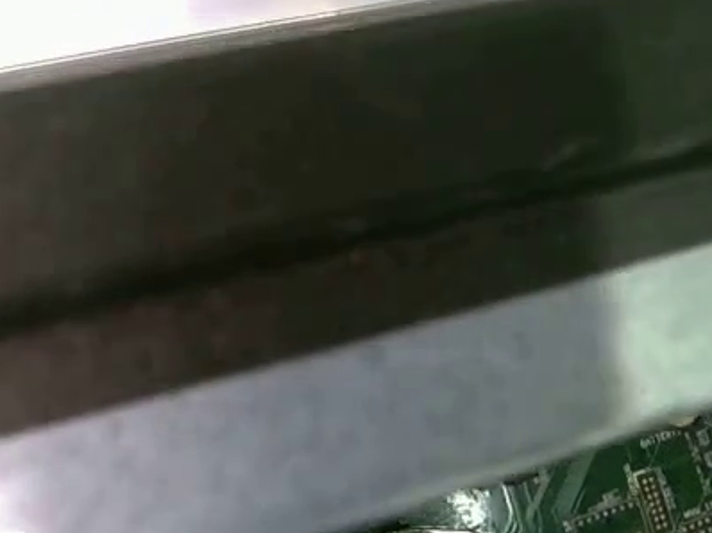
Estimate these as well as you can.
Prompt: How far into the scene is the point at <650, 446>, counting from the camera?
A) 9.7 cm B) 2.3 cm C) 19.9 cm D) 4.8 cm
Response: C

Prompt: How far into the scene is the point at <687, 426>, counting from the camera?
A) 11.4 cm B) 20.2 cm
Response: B

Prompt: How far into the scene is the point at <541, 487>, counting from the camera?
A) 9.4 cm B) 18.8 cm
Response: B

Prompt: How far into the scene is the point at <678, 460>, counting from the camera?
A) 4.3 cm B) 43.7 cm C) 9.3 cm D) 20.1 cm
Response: D

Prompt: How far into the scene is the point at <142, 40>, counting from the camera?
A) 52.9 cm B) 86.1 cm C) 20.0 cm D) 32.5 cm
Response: C

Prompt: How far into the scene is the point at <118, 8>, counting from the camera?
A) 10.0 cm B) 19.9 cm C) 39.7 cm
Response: B

